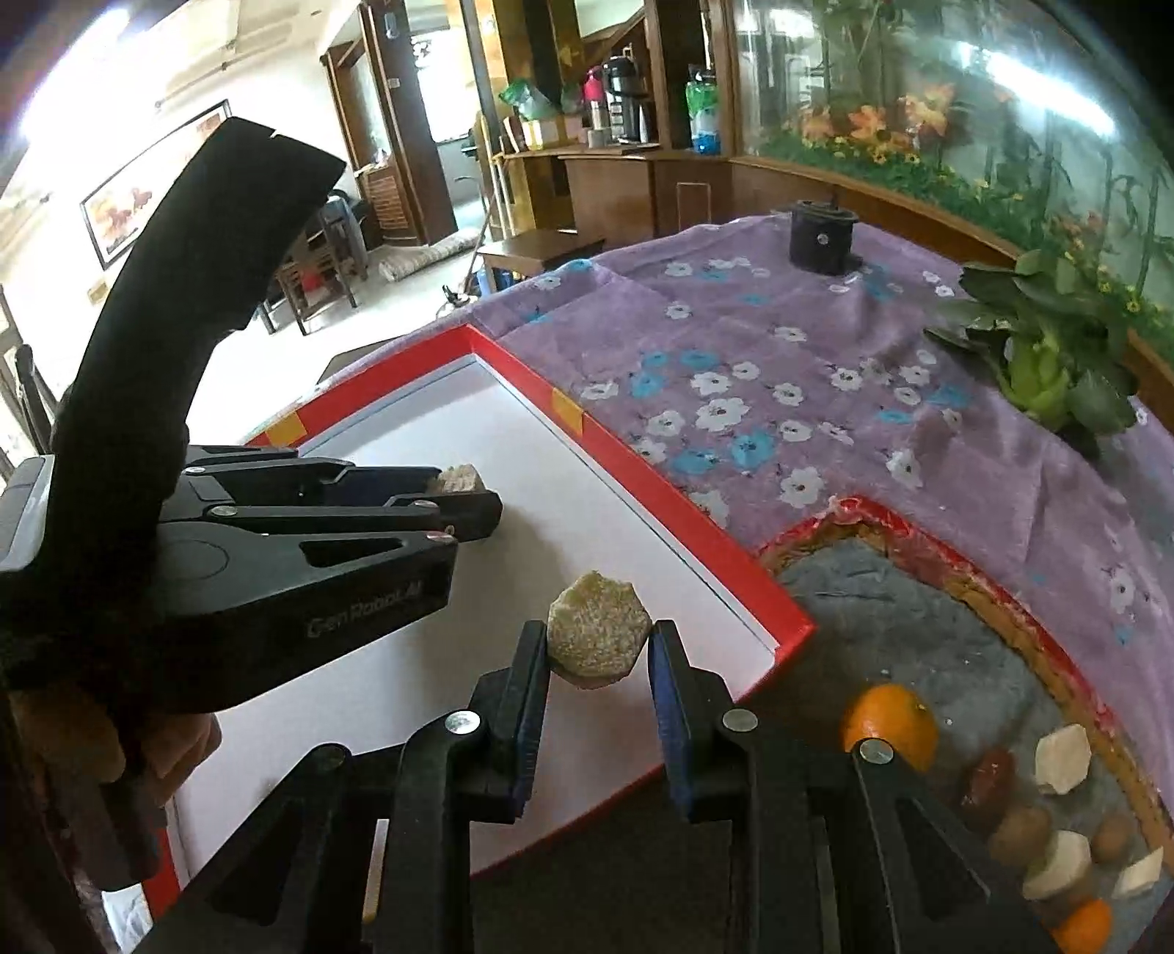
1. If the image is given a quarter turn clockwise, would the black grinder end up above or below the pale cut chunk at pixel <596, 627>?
below
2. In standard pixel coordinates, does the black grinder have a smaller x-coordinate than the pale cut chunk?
no
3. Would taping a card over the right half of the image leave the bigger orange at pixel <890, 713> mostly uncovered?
no
